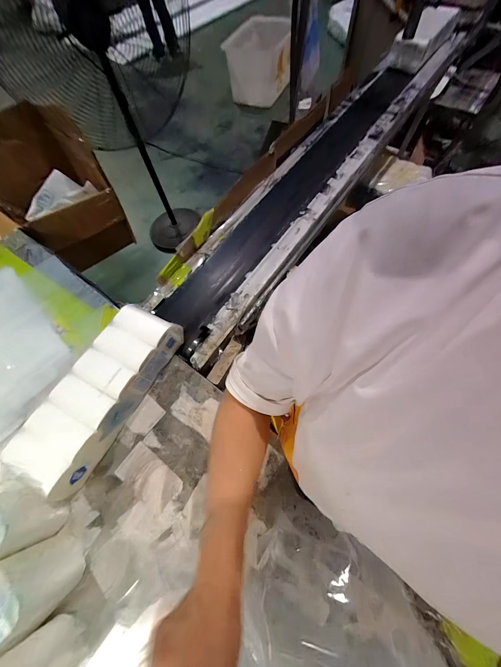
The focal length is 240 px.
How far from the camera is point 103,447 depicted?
496mm

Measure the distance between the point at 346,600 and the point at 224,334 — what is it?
1.744ft

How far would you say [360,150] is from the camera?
0.931m

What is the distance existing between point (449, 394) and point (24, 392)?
0.778m

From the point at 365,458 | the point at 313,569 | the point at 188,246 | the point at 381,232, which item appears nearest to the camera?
the point at 381,232

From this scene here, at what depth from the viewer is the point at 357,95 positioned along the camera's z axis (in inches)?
44.34

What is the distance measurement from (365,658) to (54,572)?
505mm

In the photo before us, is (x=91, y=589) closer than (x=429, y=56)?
Yes

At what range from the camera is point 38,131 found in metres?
0.872

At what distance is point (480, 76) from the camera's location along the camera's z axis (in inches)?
67.78

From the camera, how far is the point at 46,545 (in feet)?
1.388

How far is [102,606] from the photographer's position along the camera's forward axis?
0.441 metres

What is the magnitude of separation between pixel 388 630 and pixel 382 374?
1.668ft

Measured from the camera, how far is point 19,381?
0.574m

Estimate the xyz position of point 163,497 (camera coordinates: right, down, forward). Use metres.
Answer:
(-0.174, 0.329, 0.486)

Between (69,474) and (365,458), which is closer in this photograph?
(365,458)

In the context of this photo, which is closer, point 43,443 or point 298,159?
point 43,443

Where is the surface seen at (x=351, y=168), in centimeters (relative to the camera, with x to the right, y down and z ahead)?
(36.4, -59.6, 87.6)

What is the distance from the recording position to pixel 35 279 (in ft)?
2.346

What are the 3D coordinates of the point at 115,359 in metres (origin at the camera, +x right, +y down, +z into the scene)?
(-0.284, 0.055, 0.509)

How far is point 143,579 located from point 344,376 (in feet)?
1.787

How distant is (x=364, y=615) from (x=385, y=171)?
5.445ft

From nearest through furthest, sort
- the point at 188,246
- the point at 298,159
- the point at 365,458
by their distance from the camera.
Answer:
the point at 365,458, the point at 188,246, the point at 298,159
